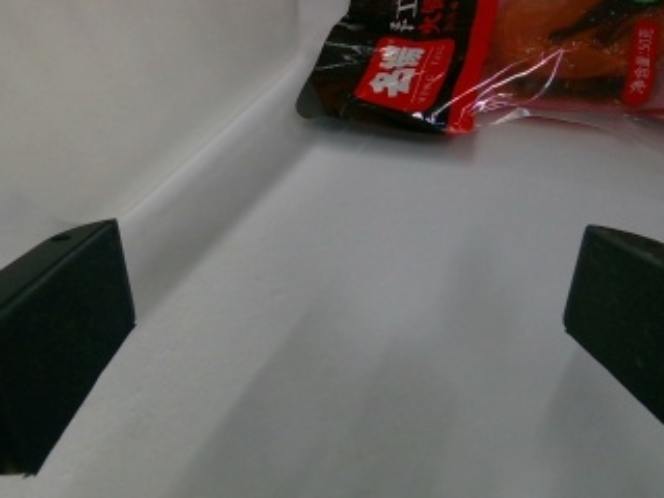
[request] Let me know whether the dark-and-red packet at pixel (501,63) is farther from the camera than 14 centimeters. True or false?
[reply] True
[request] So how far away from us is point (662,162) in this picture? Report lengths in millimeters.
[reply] Depth: 157 millimeters.
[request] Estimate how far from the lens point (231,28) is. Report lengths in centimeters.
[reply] It's 15.9 centimeters away.
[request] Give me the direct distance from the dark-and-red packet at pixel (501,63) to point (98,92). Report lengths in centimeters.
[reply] Roughly 14.1 centimeters in a straight line.
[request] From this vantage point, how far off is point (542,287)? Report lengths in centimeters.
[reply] About 14.0 centimeters from the camera.
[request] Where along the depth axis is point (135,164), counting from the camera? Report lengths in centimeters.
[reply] Close to 16.1 centimeters.
